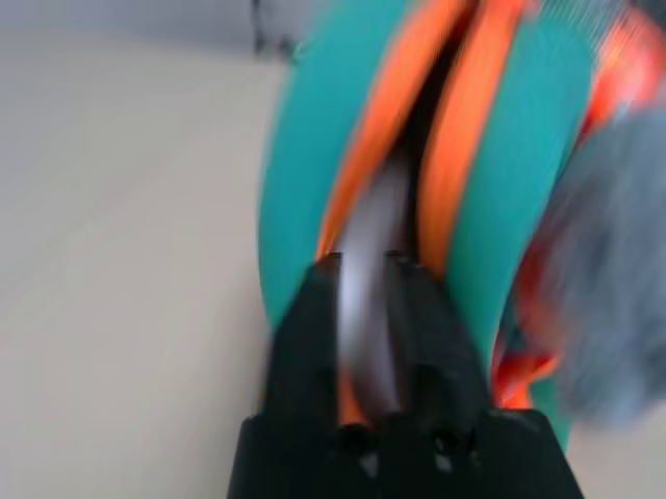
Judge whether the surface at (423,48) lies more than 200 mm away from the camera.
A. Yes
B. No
B
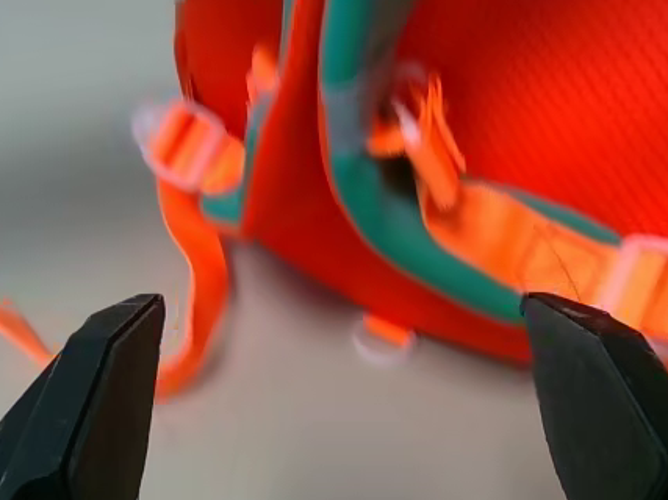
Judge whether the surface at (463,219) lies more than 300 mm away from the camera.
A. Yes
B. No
B
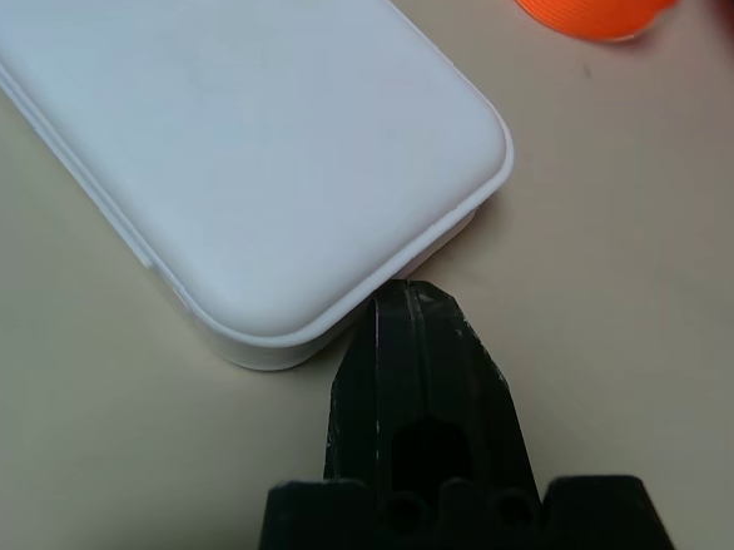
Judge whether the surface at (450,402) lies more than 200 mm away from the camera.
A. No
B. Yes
A
